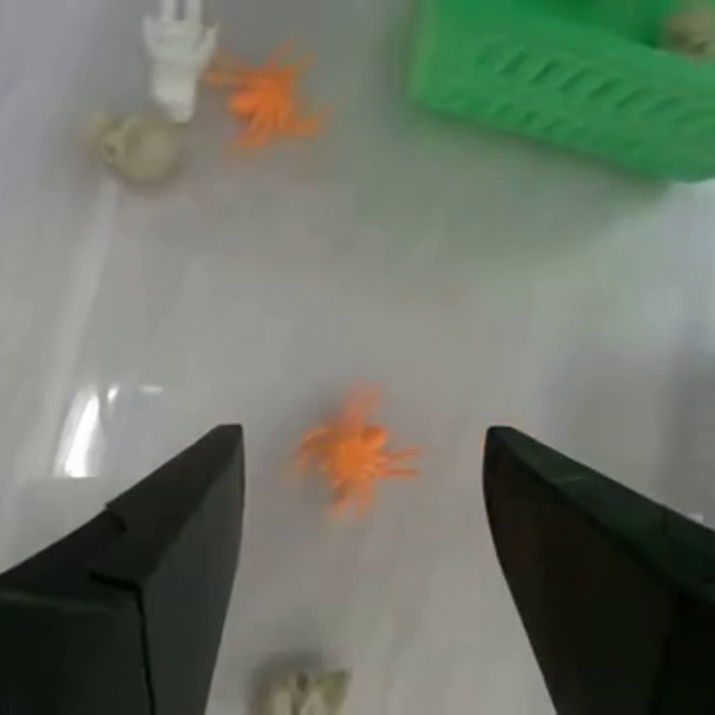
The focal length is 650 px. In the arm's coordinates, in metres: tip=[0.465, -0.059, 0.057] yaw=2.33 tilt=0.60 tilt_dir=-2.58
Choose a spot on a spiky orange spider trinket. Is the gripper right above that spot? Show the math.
Spiky orange spider trinket: at (354, 455)
Spot straight below the gripper: (331, 476)
Gap right in the picture ≈ 0.006 m
Gap up in the picture ≈ 0.004 m
Picture right, in the arm's axes = (cos(yaw), sin(yaw)) = (cos(2.33), sin(2.33)) = (-0.688, 0.725)
Picture up, in the arm's axes = (-sin(yaw), cos(yaw)) = (-0.725, -0.688)
Move = gap right × picture right + gap up × picture up = 0.006 × (-0.688, 0.725) + 0.004 × (-0.725, -0.688) = (-0.007, 0.002) m
Goal = tip + move = (0.465, -0.059) + (-0.007, 0.002) = (0.458, -0.057) m
Length of the move = √((-0.007)² + 0.002²) = 0.007 m
Lined up (within 0.02 m)? 0.007 < 0.02, so yes
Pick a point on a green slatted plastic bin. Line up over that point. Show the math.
Green slatted plastic bin: at (640, 80)
Spot straight below the gripper: (331, 476)
Gap right in the picture ≈ 0.059 m
Gap up in the picture ≈ 0.079 m
Picture right, in the arm's axes = (cos(yaw), sin(yaw)) = (cos(2.33), sin(2.33)) = (-0.688, 0.725)
Picture up, in the arm's axes = (-sin(yaw), cos(yaw)) = (-0.725, -0.688)
Move = gap right × picture right + gap up × picture up = 0.059 × (-0.688, 0.725) + 0.079 × (-0.725, -0.688) = (-0.098, -0.012) m
Goal = tip + move = (0.465, -0.059) + (-0.098, -0.012) = (0.367, -0.071) m
Length of the move = √((-0.098)² + (-0.012)²) = 0.099 m
Lined up before moving (within 0.02 m)? 0.099 ≥ 0.02, so no
